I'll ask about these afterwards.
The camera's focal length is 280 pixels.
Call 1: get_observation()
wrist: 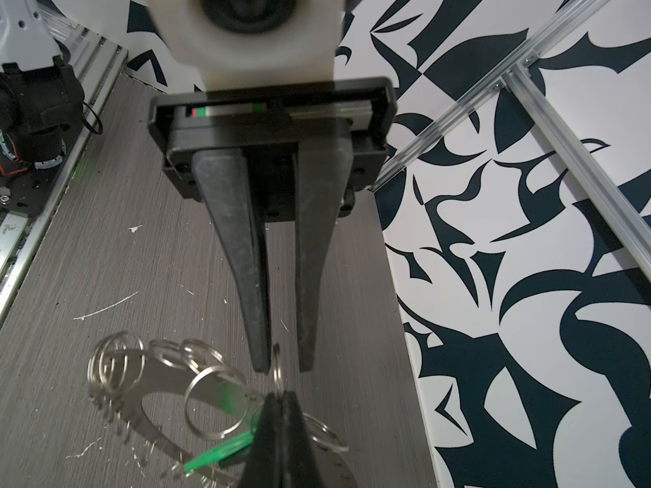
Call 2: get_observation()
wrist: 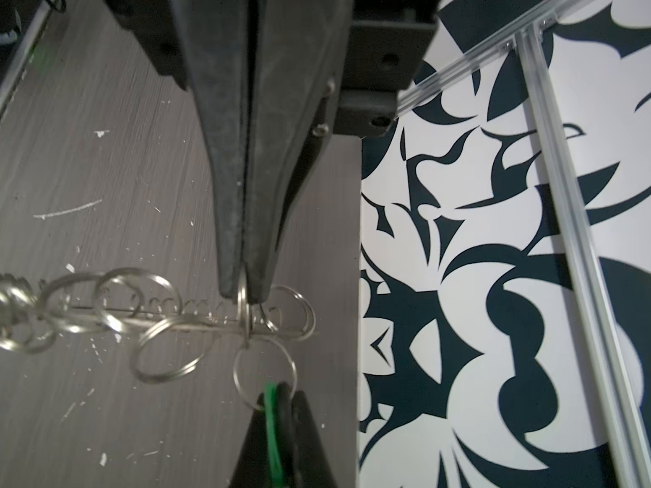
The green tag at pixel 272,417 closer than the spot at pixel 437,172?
Yes

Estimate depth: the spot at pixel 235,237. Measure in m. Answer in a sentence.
The camera sees the spot at pixel 235,237 at a depth of 0.075m.

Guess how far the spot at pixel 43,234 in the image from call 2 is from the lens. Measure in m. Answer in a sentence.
The picture puts the spot at pixel 43,234 in the image from call 2 at a depth of 0.305m.

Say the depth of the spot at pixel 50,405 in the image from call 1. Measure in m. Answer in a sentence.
The distance from the camera to the spot at pixel 50,405 in the image from call 1 is 0.264m.

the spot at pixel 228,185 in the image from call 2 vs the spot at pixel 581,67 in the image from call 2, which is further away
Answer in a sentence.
Between the spot at pixel 581,67 in the image from call 2 and the spot at pixel 228,185 in the image from call 2, the one that lies farther from the camera is the spot at pixel 581,67 in the image from call 2.

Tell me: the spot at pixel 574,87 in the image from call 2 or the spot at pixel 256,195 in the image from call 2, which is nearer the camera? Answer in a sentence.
Comparing the spot at pixel 574,87 in the image from call 2 and the spot at pixel 256,195 in the image from call 2, the smaller distance from the camera belongs to the spot at pixel 256,195 in the image from call 2.

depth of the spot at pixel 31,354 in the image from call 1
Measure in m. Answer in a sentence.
The z-distance from the camera to the spot at pixel 31,354 in the image from call 1 is 0.270m.

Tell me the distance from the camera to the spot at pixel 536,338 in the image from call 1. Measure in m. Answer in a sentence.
The estimated depth of the spot at pixel 536,338 in the image from call 1 from the camera is 0.555m.

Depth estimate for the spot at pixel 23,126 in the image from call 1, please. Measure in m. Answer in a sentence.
Along the camera's viewing axis, the spot at pixel 23,126 in the image from call 1 is 0.274m out.

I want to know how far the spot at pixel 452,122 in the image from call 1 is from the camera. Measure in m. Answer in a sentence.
The spot at pixel 452,122 in the image from call 1 has a depth from the camera of 0.780m.

